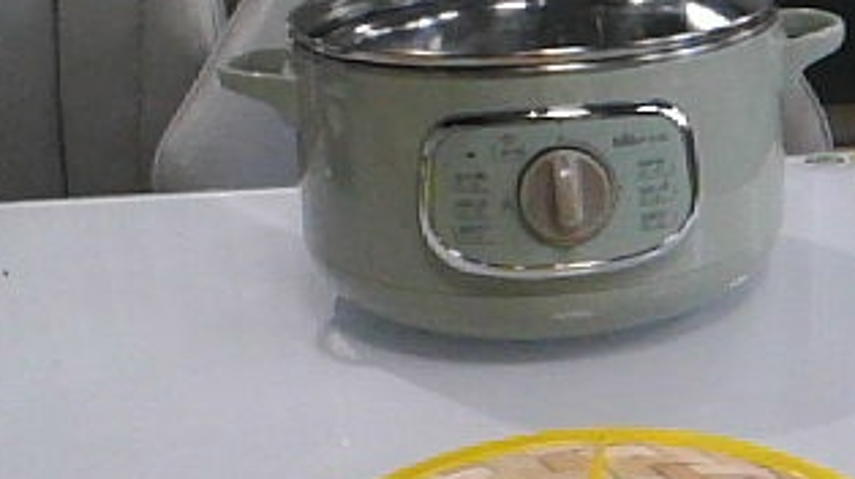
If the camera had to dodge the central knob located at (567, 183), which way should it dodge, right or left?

left

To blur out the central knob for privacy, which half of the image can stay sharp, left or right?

left

